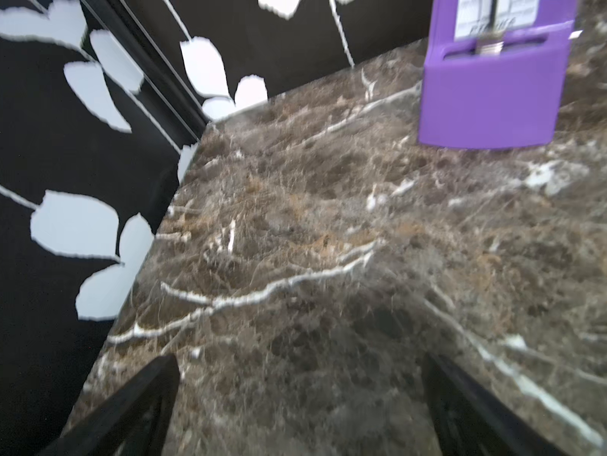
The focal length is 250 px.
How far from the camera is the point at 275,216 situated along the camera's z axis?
269 mm

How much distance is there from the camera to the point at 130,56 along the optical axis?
37.6 cm

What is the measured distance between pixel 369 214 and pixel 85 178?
0.34m

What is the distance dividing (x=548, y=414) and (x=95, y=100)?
498 mm

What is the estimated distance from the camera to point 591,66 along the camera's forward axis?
21.2 centimetres

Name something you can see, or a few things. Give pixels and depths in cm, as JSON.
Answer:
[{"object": "purple metronome", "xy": [494, 90], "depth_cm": 17.8}]

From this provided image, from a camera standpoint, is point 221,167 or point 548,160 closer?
point 548,160

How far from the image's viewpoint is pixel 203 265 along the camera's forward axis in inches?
10.74

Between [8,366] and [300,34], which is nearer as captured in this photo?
[8,366]

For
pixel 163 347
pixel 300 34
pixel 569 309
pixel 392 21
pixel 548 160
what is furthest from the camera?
pixel 300 34

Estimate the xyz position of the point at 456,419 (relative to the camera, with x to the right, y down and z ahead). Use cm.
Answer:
(5.0, 5.8, 8.5)

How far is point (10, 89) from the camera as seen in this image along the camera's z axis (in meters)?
0.26

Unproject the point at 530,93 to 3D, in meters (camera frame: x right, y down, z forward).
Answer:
(0.152, -0.084, 0.169)

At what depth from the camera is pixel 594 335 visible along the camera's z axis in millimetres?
128

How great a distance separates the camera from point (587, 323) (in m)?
0.13

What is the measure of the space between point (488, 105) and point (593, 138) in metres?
0.07

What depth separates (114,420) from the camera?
64mm

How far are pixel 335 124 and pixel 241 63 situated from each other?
0.21 m
